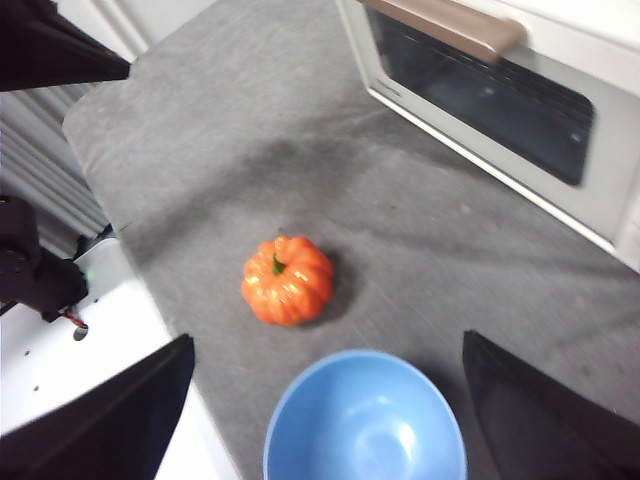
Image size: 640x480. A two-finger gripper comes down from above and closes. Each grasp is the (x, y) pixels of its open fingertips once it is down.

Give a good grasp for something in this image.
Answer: [[249, 314], [326, 250]]

